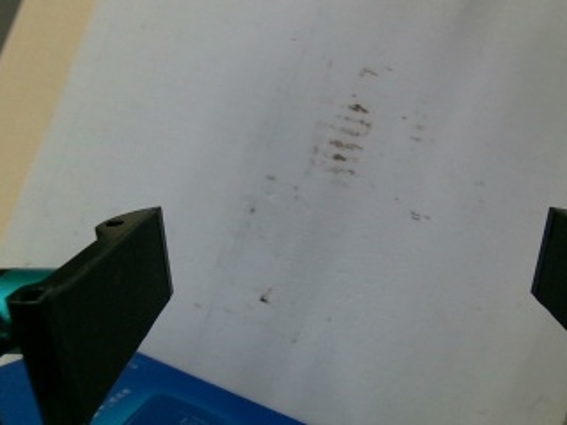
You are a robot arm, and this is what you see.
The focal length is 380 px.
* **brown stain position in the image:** 344,140
